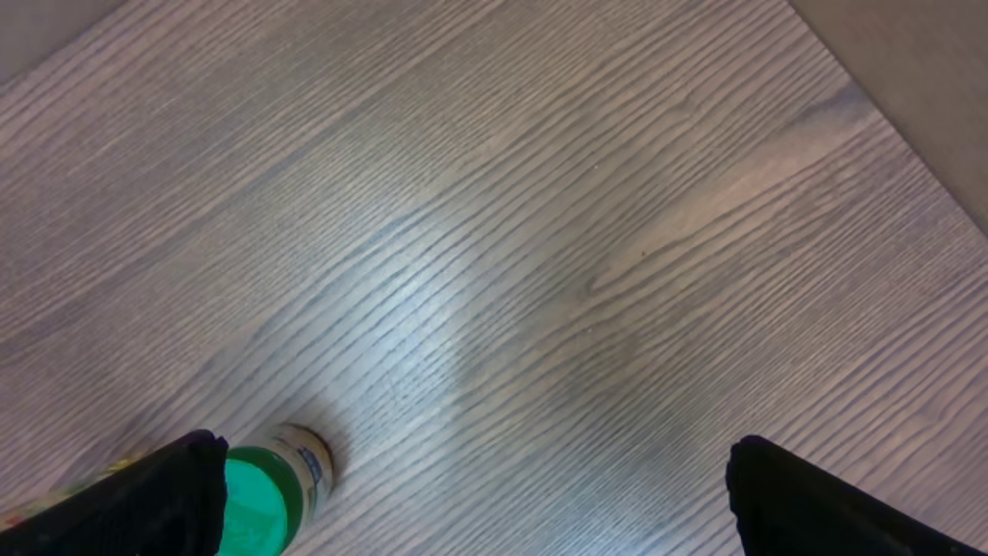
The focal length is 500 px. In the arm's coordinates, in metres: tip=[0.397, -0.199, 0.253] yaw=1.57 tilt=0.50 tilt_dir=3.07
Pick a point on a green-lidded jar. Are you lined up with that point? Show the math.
Green-lidded jar: at (280, 468)
Spot straight below the gripper: (477, 352)
Error right in the image ~ -0.108 m
Error up in the image ~ -0.059 m
Image right, in the arm's axes = (cos(yaw), sin(yaw)) = (cos(1.57), sin(1.57)) = (0.001, 1.000)
Image up, in the arm's axes = (-sin(yaw), cos(yaw)) = (-1.000, 0.001)
Move = error right * image right + error up * image up = -0.108 * (0.001, 1.000) + (-0.059) * (-1.000, 0.001) = (0.059, -0.108) m
Target = tip + move = (0.397, -0.199) + (0.059, -0.108) = (0.456, -0.307) m
Distance to move = sqrt(0.059**2 + (-0.108)**2) = 0.123 m
Lined up (within 0.02 m)? 0.123 >= 0.02, so no
